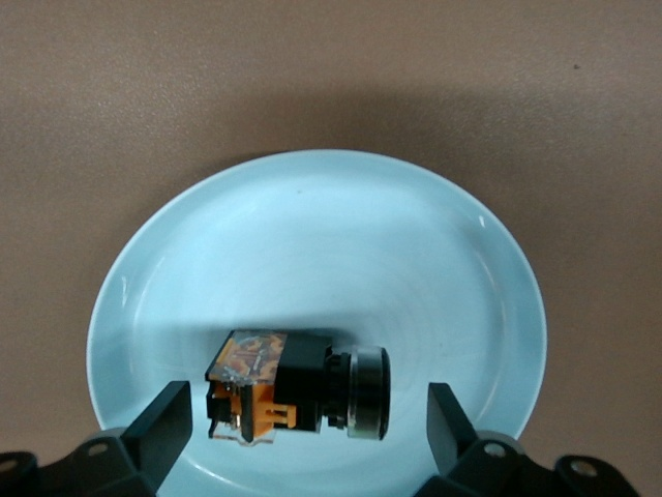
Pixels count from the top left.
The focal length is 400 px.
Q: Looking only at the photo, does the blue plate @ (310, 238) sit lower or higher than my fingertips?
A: higher
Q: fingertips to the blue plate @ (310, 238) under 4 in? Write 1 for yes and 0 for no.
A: 1
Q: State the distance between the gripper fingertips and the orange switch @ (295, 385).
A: 2.4 cm
